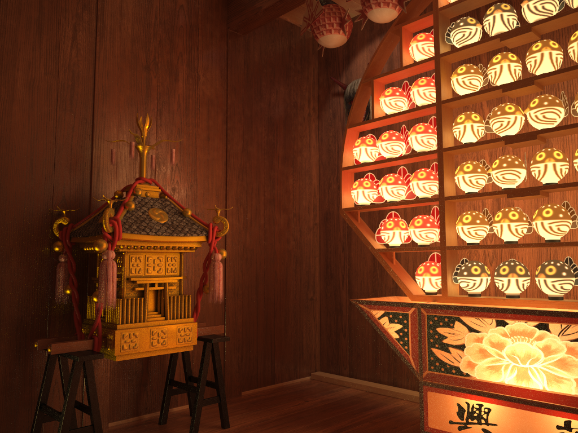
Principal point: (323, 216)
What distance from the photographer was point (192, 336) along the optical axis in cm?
228

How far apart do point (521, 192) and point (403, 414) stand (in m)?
1.35

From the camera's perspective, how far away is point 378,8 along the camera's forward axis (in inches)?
87.8

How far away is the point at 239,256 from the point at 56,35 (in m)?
1.53

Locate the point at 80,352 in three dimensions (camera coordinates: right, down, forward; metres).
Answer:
(-0.97, 0.54, 1.99)

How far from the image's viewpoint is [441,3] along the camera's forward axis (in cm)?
233

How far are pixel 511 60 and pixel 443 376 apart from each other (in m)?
1.33

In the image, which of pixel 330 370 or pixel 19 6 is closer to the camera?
pixel 19 6

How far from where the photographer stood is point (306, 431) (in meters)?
2.37

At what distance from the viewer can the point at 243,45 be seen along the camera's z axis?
3.24 meters

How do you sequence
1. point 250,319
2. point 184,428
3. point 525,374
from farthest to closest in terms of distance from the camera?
point 250,319, point 184,428, point 525,374

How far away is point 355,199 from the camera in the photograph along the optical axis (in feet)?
8.54

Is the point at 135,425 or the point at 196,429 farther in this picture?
the point at 135,425

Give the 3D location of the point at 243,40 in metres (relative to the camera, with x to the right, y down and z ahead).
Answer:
(-0.52, -1.14, 3.25)

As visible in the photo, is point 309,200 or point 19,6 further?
point 309,200

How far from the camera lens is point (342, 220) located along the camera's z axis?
348cm

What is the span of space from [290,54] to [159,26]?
1.01 meters

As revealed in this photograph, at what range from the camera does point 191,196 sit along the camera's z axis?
2.90 metres

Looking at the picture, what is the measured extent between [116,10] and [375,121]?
150 centimetres

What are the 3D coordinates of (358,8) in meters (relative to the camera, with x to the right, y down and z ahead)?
(0.24, -1.43, 3.42)

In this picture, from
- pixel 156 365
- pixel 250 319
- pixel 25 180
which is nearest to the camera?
pixel 25 180

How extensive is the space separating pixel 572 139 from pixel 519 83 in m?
0.64

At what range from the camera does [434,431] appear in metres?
2.04
